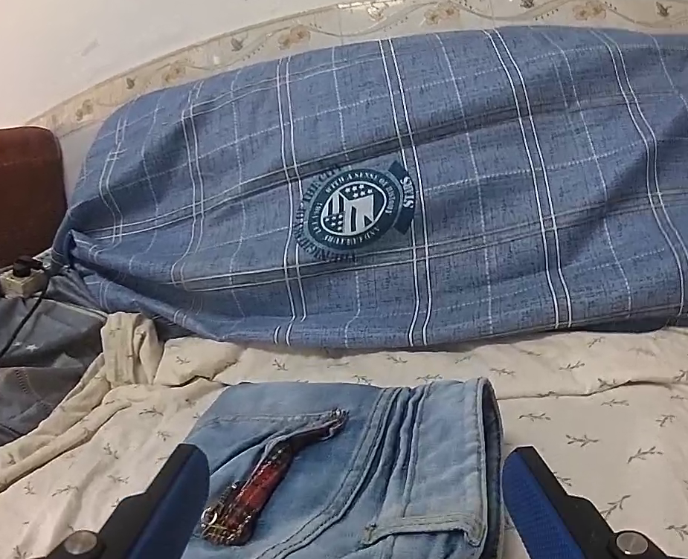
As seen in the photo, which lies farther from the camera: point <547, 255> or the jeans located at <379, 543>? Format: JSON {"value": "point <547, 255>"}
As seen in the photo, which lies farther from the camera: point <523, 351> or point <503, 23>? Format: JSON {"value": "point <503, 23>"}
As seen in the photo, which lies farther from the camera: point <611, 360> or point <45, 3>? Format: JSON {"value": "point <45, 3>"}
As seen in the photo, which lies farther from the camera: point <480, 498> or point <29, 253>? Format: JSON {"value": "point <29, 253>"}
